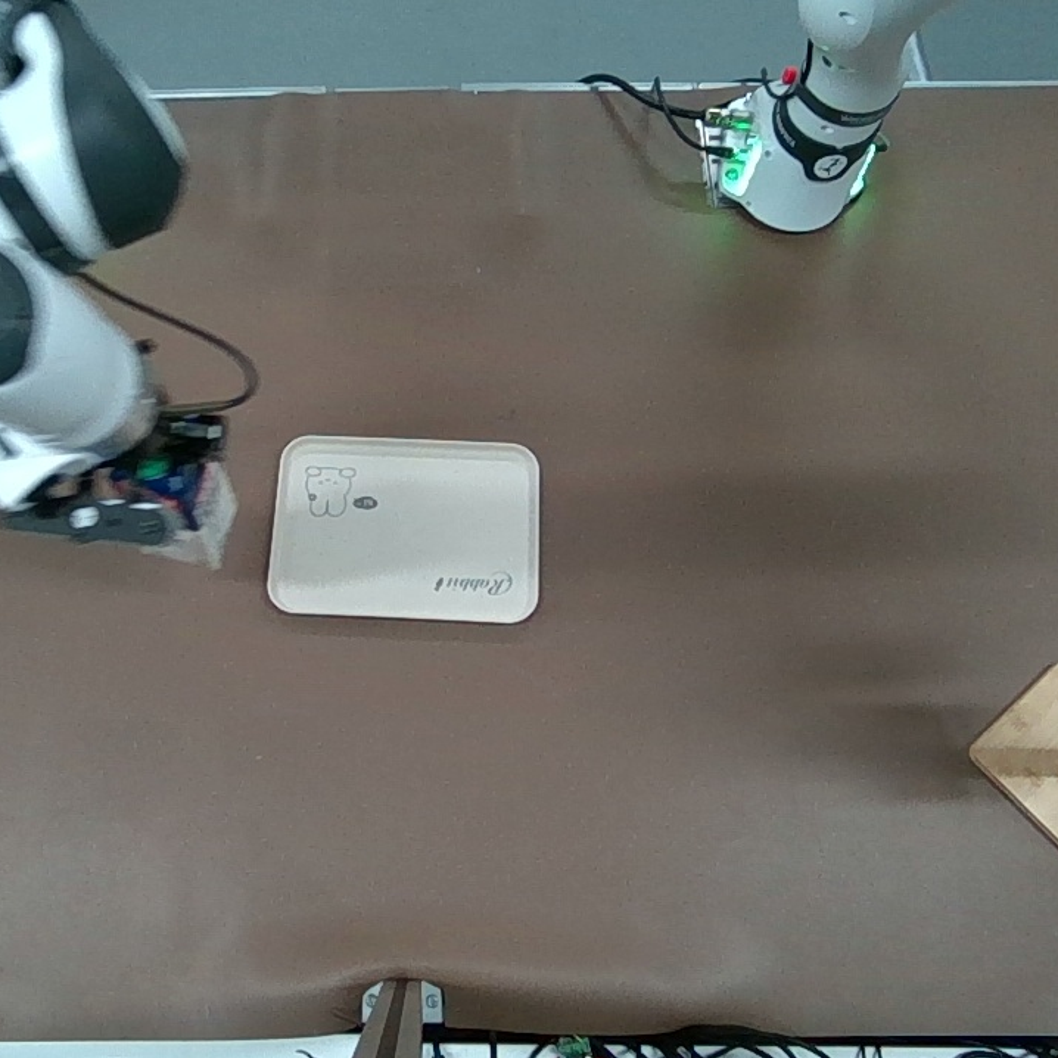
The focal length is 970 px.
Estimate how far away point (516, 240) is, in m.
1.273
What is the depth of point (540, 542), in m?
1.113
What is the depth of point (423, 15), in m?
2.444
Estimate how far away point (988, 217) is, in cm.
127.4
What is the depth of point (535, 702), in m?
1.059
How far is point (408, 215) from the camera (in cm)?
127.8
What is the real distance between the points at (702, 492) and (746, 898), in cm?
44.5
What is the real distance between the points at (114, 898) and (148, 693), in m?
0.213
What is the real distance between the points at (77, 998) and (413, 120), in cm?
114.0
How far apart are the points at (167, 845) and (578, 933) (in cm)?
43.0
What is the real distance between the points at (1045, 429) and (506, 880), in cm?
84.1
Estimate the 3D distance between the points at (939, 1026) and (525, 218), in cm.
101.5
